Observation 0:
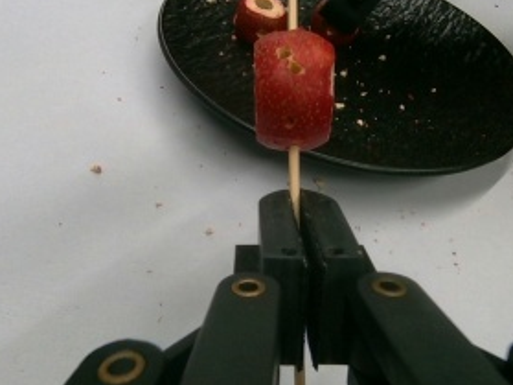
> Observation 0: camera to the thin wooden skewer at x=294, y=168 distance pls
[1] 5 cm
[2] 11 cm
2
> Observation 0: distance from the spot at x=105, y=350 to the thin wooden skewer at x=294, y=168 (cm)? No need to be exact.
6 cm
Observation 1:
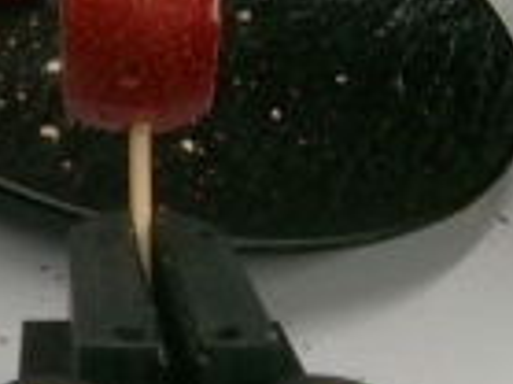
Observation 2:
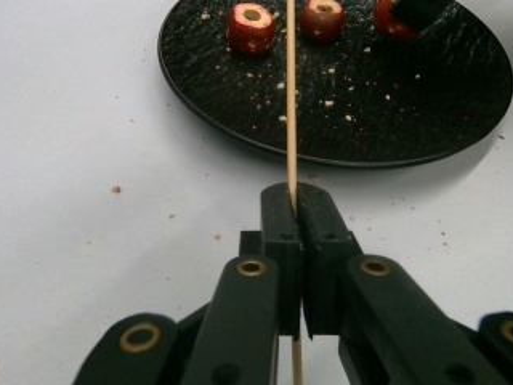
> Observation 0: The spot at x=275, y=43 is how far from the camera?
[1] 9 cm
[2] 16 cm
1
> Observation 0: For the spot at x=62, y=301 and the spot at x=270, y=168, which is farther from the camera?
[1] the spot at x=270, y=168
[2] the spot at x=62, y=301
1
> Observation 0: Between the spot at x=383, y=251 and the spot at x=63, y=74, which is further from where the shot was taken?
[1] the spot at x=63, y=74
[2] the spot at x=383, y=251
1
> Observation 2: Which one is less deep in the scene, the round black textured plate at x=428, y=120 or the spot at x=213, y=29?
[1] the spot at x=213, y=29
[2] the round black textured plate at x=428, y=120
2
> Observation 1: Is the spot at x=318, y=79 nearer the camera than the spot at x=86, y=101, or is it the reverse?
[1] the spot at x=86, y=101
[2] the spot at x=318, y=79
1
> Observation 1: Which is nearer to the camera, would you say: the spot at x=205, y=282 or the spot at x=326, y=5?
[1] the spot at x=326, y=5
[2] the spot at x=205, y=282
2
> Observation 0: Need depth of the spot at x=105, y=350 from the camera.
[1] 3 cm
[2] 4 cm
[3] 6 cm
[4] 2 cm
3
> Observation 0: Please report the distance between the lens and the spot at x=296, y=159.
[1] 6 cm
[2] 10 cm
2
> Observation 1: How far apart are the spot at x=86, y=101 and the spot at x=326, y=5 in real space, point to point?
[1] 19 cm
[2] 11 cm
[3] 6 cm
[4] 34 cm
1
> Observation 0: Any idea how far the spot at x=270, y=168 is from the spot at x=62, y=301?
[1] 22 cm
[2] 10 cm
2
